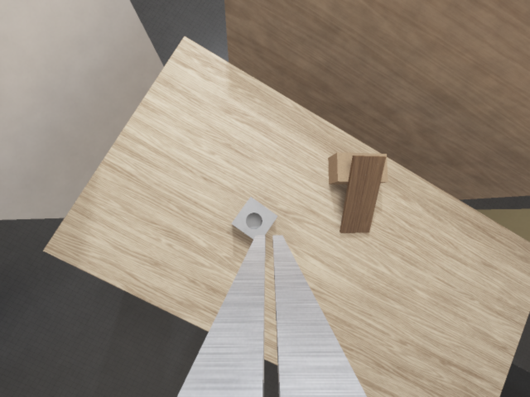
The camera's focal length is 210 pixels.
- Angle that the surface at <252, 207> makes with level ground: 0 deg
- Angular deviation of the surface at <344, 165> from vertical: 90 deg
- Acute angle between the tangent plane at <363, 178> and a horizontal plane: 23 deg
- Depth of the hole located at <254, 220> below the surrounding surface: 0.020 m
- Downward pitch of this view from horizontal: 82 deg
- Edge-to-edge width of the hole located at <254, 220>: 0.035 m
